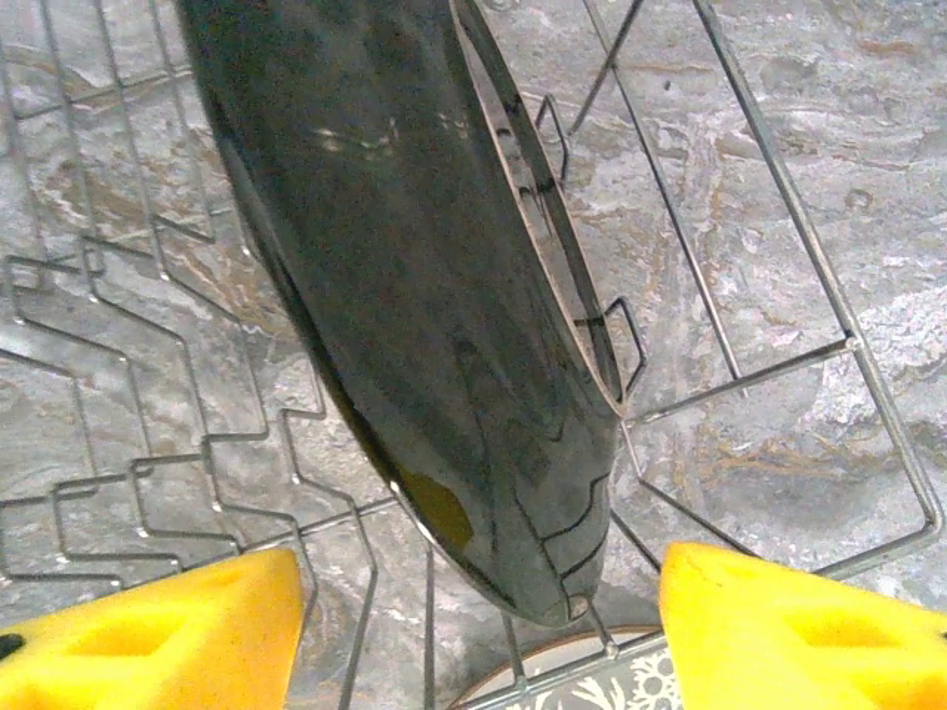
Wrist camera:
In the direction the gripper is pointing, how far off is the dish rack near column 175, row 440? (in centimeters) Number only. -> 15.9
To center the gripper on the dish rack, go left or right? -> left
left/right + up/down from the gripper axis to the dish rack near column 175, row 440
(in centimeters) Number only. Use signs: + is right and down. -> -14.2, 7.9
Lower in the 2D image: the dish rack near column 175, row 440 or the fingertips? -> the fingertips
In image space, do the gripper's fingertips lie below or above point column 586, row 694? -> above
